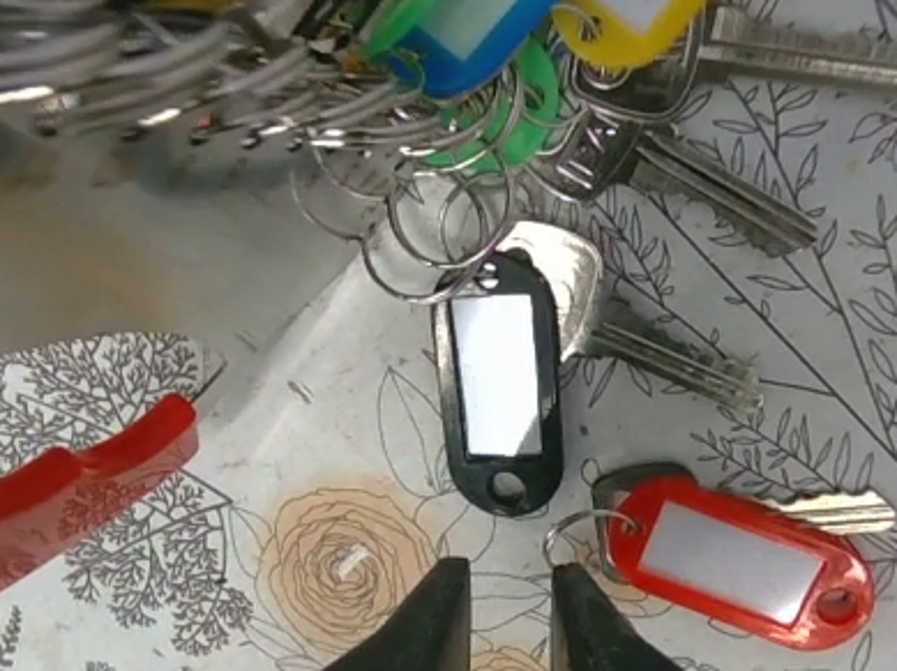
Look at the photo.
If the image were rotated 180 degrees, which side would the red tag at pixel (713, 552) be on, right or left? Answer in JSON.
=> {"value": "left"}
If the red tag at pixel (713, 552) were pushed directly toward the centre of the photo, which way would it move in the image, right or left? Answer in JSON.
=> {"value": "left"}
